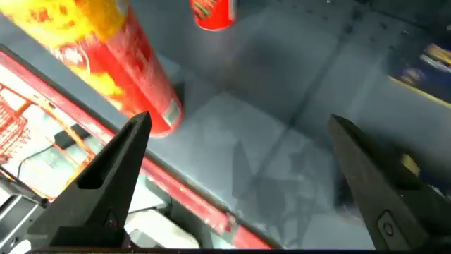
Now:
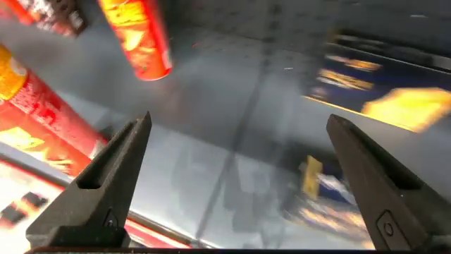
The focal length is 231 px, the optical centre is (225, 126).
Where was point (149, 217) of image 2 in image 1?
[190, 178]
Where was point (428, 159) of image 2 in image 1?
out of view
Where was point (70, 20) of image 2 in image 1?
out of view
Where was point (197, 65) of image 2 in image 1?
[264, 21]
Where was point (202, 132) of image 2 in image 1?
[258, 98]
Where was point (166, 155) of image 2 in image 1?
[216, 117]
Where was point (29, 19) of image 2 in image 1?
out of view
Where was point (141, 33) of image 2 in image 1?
out of view
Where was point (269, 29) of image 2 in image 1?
out of view
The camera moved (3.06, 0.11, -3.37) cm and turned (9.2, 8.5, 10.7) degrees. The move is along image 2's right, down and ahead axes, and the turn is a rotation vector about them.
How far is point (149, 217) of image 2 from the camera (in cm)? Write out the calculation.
Match in image 1: (190, 178)
Lens distortion: small
Corrected for the turn = (190, 178) rotated by (-9.2, -8.5, -10.7) degrees = (166, 231)
Disparity in x = 166 − 149 = 17 px
Pixels from centre = 166 − 225 = -59 px
Depth = (focal length × move right − pixels from centre × move ahead) ÷ disparity = (231 × 3.06 − (-59) × (-3.37)) ÷ 17 = (706.86 − 198.83) ÷ 17 = 508.03 ÷ 17 = 29.9 cm
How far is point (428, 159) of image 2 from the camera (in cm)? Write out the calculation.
Match in image 1: out of view, so can't triangulate
Estimated depth ≈ 34.0 cm
